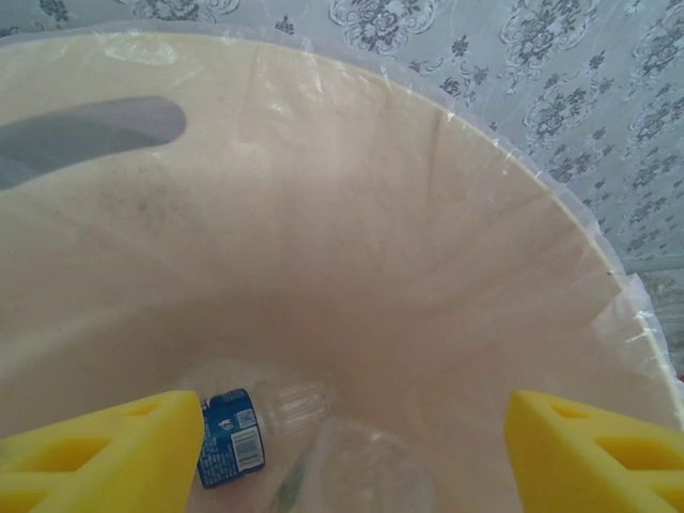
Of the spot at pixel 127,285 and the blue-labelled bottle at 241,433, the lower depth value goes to the spot at pixel 127,285.
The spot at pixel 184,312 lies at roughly 30 centimetres from the camera.
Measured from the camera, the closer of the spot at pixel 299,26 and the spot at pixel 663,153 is the spot at pixel 299,26.
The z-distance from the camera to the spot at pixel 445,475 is 24 centimetres.
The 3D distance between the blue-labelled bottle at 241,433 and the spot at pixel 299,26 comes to 28 centimetres.
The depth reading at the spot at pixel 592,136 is 38 centimetres.
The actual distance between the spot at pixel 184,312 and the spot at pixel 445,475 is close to 20 centimetres.
